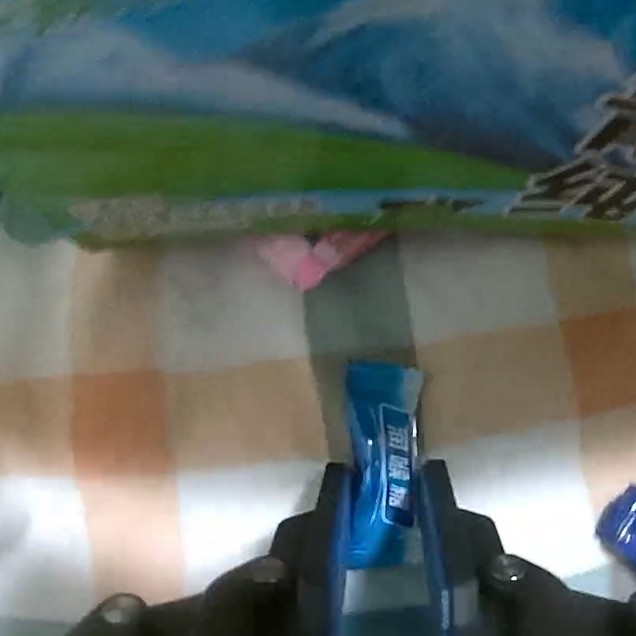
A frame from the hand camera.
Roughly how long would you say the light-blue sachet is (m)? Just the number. 0.05
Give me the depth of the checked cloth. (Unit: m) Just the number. 0.13
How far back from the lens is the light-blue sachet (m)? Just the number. 0.12
